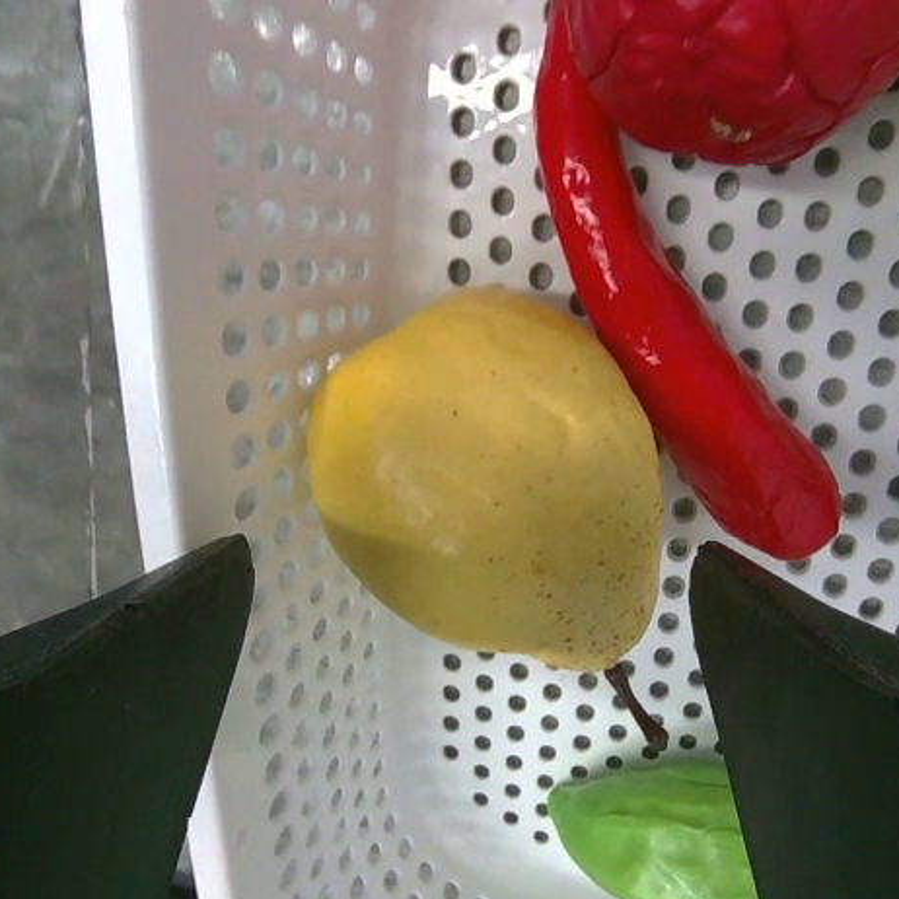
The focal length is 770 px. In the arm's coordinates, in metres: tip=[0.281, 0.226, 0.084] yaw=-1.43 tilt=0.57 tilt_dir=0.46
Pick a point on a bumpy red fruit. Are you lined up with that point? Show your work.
Bumpy red fruit: at (730, 59)
Spot straight below the gripper: (464, 557)
Error right in the image: about 0.043 m
Error up in the image: about 0.087 m
Image right, in the arm's axes = (cos(yaw), sin(yaw)) = (cos(-1.43), sin(-1.43)) = (0.140, -0.990)
Image up, in the arm's axes = (-sin(yaw), cos(yaw)) = (0.990, 0.140)
Move = error right * image right + error up * image up = 0.043 * (0.140, -0.990) + 0.087 * (0.990, 0.140) = (0.092, -0.030) m
Target = tip + move = (0.281, 0.226) + (0.092, -0.030) = (0.373, 0.196) m
Length of the move = sqrt(0.092^2 + (-0.030)^2) = 0.097 m
Lined up (within 0.02 m)? 0.097 >= 0.02, so no
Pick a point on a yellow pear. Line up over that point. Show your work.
Yellow pear: at (487, 477)
Spot straight below the gripper: (464, 557)
Error right in the image: about 0.006 m
Error up in the image: about 0.018 m
Image right, in the arm's axes = (cos(yaw), sin(yaw)) = (cos(-1.43), sin(-1.43)) = (0.140, -0.990)
Image up, in the arm's axes = (-sin(yaw), cos(yaw)) = (0.990, 0.140)
Move = error right * image right + error up * image up = 0.006 * (0.140, -0.990) + 0.018 * (0.990, 0.140) = (0.019, -0.003) m
Target = tip + move = (0.281, 0.226) + (0.019, -0.003) = (0.300, 0.223) m
Length of the move = sqrt(0.019^2 + (-0.003)^2) = 0.019 m
Lined up already (within 0.02 m)? 0.019 < 0.02, so yes
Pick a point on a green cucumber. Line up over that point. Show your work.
Green cucumber: at (662, 847)
Spot straight below the gripper: (464, 557)
Error right in the image: about 0.046 m
Error up in the image: about -0.098 m
Image right, in the arm's axes = (cos(yaw), sin(yaw)) = (cos(-1.43), sin(-1.43)) = (0.140, -0.990)
Image up, in the arm's axes = (-sin(yaw), cos(yaw)) = (0.990, 0.140)
Move = error right * image right + error up * image up = 0.046 * (0.140, -0.990) + (-0.098) * (0.990, 0.140) = (-0.091, -0.059) m
Target = tip + move = (0.281, 0.226) + (-0.091, -0.059) = (0.190, 0.167) m
Length of the move = sqrt((-0.091)^2 + (-0.059)^2) = 0.108 m
Lined up already (within 0.02 m)? 0.108 >= 0.02, so no
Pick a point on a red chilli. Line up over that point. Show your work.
Red chilli: at (682, 370)
Spot straight below the gripper: (464, 557)
Error right in the image: about 0.040 m
Error up in the image: about 0.031 m
Image right, in the arm's axes = (cos(yaw), sin(yaw)) = (cos(-1.43), sin(-1.43)) = (0.140, -0.990)
Image up, in the arm's axes = (-sin(yaw), cos(yaw)) = (0.990, 0.140)
Move = error right * image right + error up * image up = 0.040 * (0.140, -0.990) + 0.031 * (0.990, 0.140) = (0.036, -0.035) m
Target = tip + move = (0.281, 0.226) + (0.036, -0.035) = (0.317, 0.191) m
Length of the move = sqrt(0.036^2 + (-0.035)^2) = 0.050 m
Lined up already (within 0.02 m)? 0.050 >= 0.02, so no
